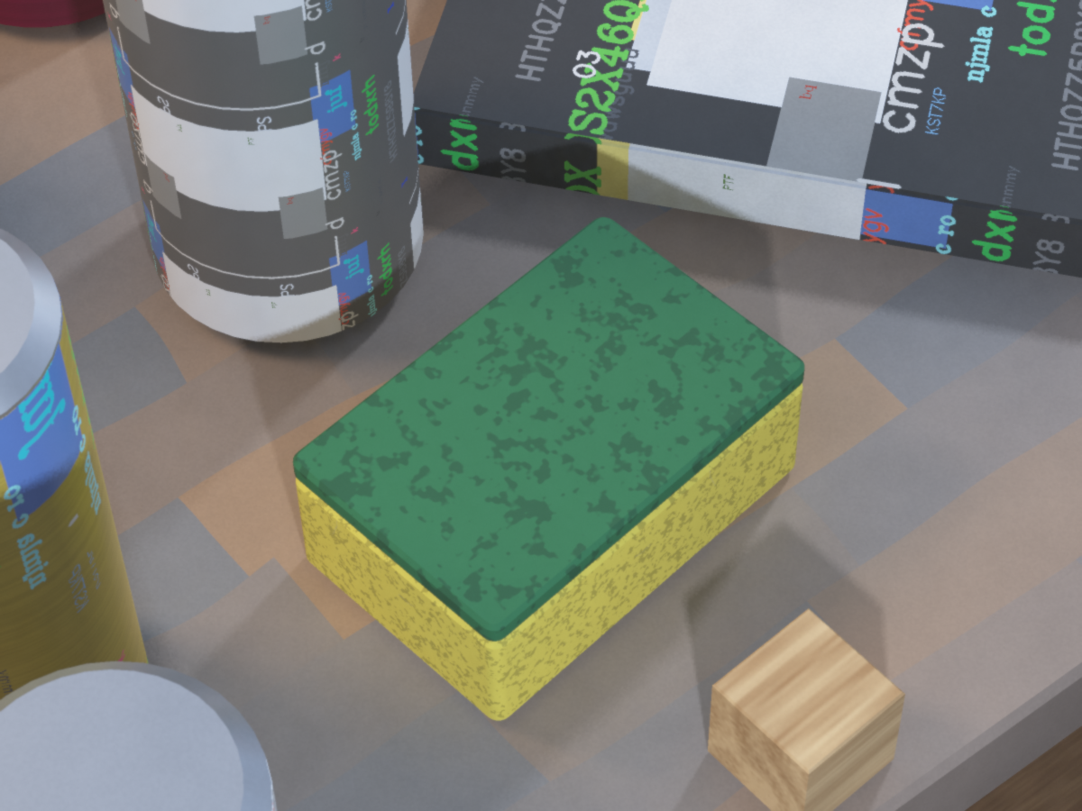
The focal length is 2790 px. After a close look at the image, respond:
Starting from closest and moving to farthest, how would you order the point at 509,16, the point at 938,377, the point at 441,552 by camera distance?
1. the point at 441,552
2. the point at 938,377
3. the point at 509,16

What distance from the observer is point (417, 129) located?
676mm

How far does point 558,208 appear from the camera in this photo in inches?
26.67

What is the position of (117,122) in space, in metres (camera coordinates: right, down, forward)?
(-0.106, -0.071, 0.696)

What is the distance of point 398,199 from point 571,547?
10.4 centimetres

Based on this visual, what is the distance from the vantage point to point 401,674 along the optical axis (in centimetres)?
59.9

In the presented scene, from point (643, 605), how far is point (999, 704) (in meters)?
0.079

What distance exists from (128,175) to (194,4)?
0.132m

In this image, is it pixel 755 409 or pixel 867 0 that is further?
pixel 867 0

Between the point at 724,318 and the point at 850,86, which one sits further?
the point at 850,86

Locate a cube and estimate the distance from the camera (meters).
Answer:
(804,719), 0.560 meters

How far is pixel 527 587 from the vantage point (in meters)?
0.566

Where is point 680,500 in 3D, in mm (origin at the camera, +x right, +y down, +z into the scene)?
(29, 20, 591)

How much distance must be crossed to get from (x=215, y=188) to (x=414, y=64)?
0.116 meters

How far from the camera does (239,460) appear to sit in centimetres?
63.4

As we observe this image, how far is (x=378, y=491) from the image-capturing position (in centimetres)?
58.1

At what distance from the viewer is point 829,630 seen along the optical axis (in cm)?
57.2

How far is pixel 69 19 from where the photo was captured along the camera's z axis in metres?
0.707
